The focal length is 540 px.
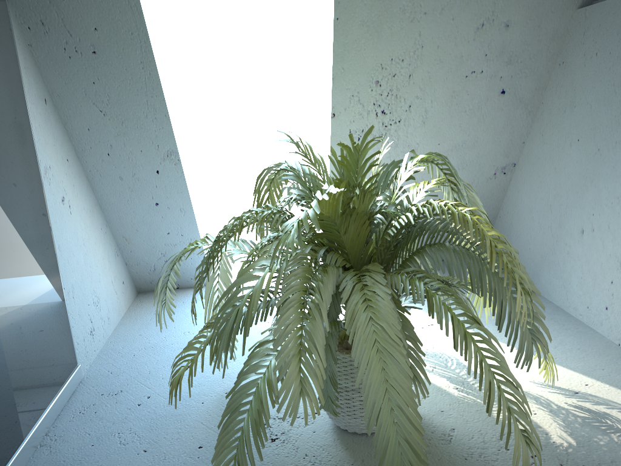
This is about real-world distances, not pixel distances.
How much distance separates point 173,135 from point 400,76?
0.97 meters

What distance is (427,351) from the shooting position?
2.07m

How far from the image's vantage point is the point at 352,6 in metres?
1.92

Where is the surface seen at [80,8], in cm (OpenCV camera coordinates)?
(-77, -76, 181)

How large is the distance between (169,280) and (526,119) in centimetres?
172

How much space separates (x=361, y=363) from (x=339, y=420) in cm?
48

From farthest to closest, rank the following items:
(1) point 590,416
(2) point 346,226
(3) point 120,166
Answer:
(3) point 120,166 > (1) point 590,416 > (2) point 346,226

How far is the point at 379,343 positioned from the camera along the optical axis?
124 centimetres

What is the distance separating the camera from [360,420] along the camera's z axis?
1.54m

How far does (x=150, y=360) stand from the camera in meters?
2.18

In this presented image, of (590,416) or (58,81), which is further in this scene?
(58,81)

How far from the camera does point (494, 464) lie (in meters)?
1.41

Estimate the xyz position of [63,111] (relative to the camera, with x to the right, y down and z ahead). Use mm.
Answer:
(-966, -475, 2101)

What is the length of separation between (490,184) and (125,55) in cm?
181

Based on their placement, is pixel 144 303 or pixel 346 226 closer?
pixel 346 226

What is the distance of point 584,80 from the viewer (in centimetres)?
204

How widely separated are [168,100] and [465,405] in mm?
1605

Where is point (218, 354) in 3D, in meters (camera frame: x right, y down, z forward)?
(-0.22, 0.29, 1.28)

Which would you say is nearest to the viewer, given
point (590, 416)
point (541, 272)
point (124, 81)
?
point (590, 416)

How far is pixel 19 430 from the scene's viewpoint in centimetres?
156

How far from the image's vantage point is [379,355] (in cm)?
117

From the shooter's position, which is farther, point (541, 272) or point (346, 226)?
point (541, 272)

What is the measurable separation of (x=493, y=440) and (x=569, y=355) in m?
0.63
